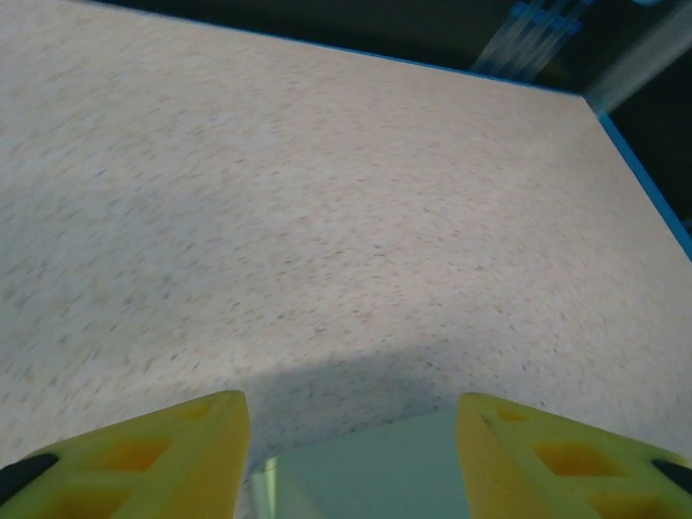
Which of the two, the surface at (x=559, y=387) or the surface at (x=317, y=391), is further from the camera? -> The surface at (x=559, y=387), by depth.
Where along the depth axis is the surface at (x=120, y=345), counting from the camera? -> Somewhere near 24.7 cm.
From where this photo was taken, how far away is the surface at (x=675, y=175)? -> Roughly 65.1 cm from the viewpoint.
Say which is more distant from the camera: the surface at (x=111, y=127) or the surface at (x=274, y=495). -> The surface at (x=111, y=127).
